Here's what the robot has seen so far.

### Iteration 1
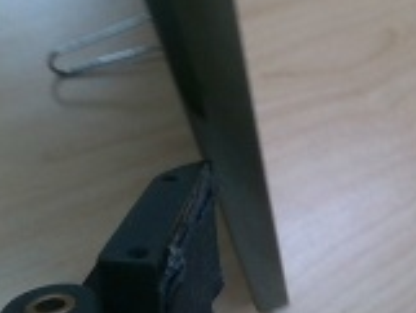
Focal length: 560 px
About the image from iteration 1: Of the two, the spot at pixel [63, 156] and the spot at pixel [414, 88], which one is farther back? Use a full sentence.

Of the two, the spot at pixel [63, 156] and the spot at pixel [414, 88], the farther is the spot at pixel [414, 88].

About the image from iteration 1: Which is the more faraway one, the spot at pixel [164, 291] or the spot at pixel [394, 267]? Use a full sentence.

Of the spot at pixel [164, 291] and the spot at pixel [394, 267], the one farther from the camera is the spot at pixel [394, 267].


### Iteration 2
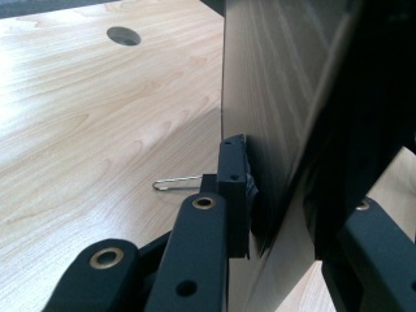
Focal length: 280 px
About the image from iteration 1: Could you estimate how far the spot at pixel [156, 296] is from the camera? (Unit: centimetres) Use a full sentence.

From the look of it, the spot at pixel [156, 296] is 7 cm from the camera.


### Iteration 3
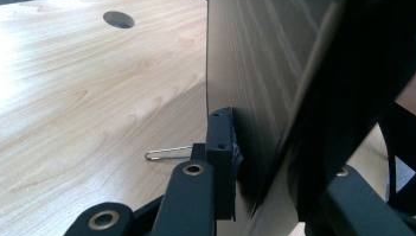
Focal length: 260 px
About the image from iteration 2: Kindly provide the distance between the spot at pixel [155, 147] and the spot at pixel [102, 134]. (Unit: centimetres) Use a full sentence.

The straight-line distance between the spot at pixel [155, 147] and the spot at pixel [102, 134] is 6 cm.

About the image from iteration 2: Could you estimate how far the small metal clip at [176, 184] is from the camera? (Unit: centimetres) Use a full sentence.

From the lens, the small metal clip at [176, 184] is about 30 cm away.


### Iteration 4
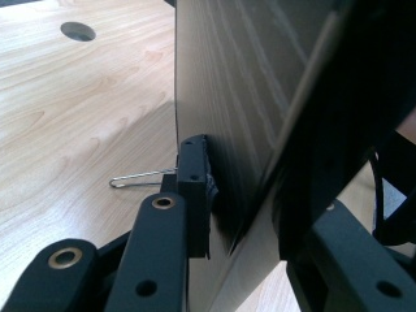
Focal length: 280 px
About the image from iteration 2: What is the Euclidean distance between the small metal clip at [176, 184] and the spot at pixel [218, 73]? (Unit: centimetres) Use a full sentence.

A straight line from the small metal clip at [176, 184] to the spot at pixel [218, 73] would be 23 cm long.


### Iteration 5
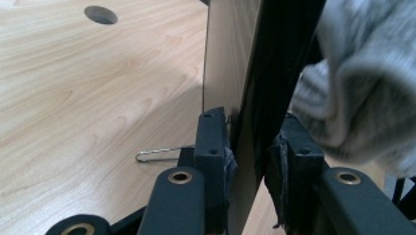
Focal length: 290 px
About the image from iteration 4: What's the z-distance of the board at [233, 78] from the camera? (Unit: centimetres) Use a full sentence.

Relative to the camera, the board at [233, 78] sits at a depth of 8 cm.

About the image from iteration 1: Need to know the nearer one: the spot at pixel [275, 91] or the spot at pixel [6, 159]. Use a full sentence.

When the spot at pixel [275, 91] and the spot at pixel [6, 159] are compared by distance to the camera, the closer is the spot at pixel [6, 159].

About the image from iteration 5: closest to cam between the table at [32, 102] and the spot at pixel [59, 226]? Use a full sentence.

Looking at the table at [32, 102] and the spot at pixel [59, 226], what sits nearer the lens is the spot at pixel [59, 226].

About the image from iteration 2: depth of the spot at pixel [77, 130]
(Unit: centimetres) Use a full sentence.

Seen from the camera, the spot at pixel [77, 130] lies at a depth of 31 cm.

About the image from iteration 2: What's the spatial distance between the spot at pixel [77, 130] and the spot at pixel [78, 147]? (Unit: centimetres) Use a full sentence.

The 3D distance between the spot at pixel [77, 130] and the spot at pixel [78, 147] comes to 2 cm.

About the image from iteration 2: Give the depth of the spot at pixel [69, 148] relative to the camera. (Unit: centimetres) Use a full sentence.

From where the picture was taken, the spot at pixel [69, 148] is about 29 cm away.

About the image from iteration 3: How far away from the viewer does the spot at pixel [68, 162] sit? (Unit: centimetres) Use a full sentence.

In camera coordinates, the spot at pixel [68, 162] has a depth of 26 cm.

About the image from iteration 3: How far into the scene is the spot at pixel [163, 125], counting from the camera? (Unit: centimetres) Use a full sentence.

In camera coordinates, the spot at pixel [163, 125] has a depth of 33 cm.

